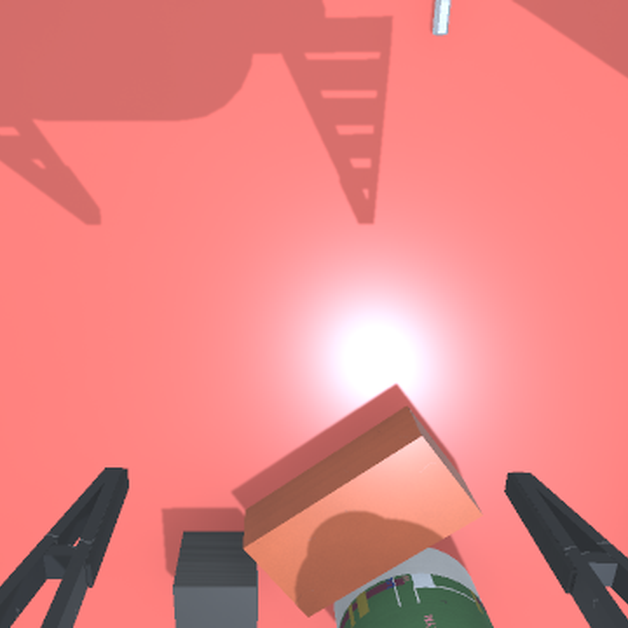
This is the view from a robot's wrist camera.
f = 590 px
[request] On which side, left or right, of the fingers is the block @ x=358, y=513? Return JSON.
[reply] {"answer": "right"}
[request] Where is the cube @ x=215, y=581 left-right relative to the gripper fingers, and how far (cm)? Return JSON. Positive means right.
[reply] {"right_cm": -2.8}
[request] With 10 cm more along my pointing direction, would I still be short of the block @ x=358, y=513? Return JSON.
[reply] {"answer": false}
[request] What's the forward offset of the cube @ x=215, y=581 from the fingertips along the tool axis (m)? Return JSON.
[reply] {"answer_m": 0.058}
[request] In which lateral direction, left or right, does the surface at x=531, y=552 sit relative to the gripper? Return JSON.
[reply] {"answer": "right"}
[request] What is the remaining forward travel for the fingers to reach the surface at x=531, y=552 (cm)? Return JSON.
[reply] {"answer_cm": 8.5}
